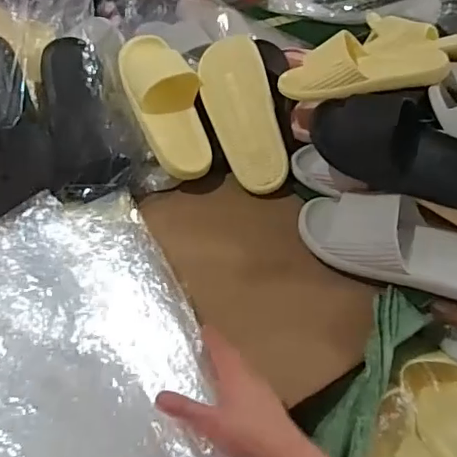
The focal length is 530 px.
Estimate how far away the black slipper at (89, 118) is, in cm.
77.8
